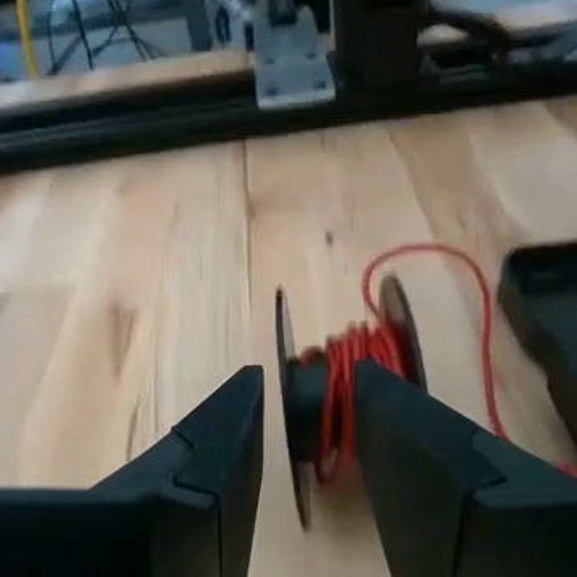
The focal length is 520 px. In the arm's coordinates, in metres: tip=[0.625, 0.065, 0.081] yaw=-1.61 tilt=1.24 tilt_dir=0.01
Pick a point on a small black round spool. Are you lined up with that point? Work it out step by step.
Small black round spool: at (303, 375)
Going straight down, the gripper lands at: (339, 540)
Error right in the image ≈ -0.004 m
Error up in the image ≈ 0.021 m
Image right, in the arm's axes = (cos(yaw), sin(yaw)) = (cos(-1.61), sin(-1.61)) = (-0.039, -0.999)
Image up, in the arm's axes = (-sin(yaw), cos(yaw)) = (0.999, -0.039)
Move = error right × image right + error up × image up = -0.004 × (-0.039, -0.999) + 0.021 × (0.999, -0.039) = (0.021, 0.003) m
New position = tip + move = (0.625, 0.065) + (0.021, 0.003) = (0.646, 0.068) m
Distance to move = √(0.021² + 0.003²) = 0.021 m
Lined up (within 0.02 m)? 0.021 ≥ 0.02, so no
